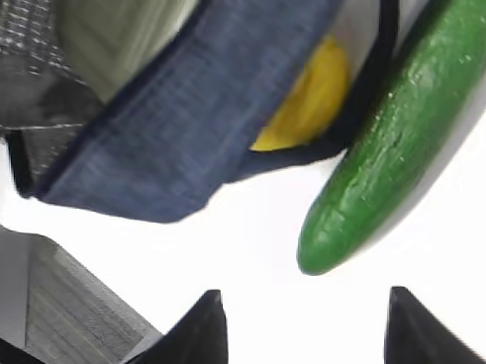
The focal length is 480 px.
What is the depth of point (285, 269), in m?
0.295
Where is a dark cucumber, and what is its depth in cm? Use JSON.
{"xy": [440, 71], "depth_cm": 20.2}
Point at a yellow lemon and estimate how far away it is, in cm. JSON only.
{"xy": [311, 106], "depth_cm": 24.0}
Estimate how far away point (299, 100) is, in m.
0.237
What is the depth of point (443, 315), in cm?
26.0
